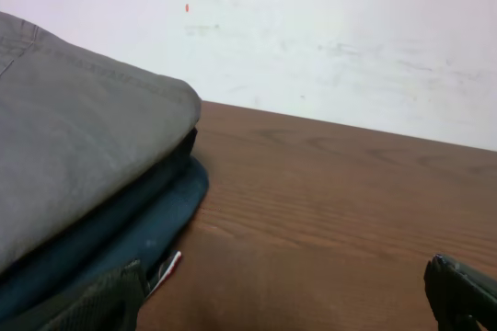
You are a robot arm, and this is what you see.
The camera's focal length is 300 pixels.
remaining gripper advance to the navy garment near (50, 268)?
49 millimetres
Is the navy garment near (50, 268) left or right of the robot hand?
left
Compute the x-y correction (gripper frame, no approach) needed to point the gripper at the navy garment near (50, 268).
128 millimetres left, 49 millimetres down
